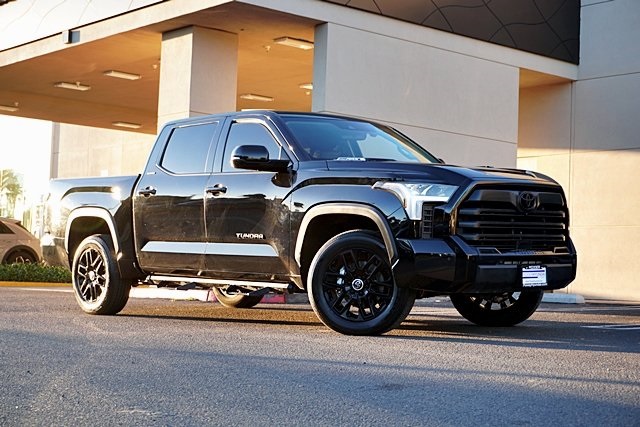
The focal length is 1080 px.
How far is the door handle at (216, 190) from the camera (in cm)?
958.8
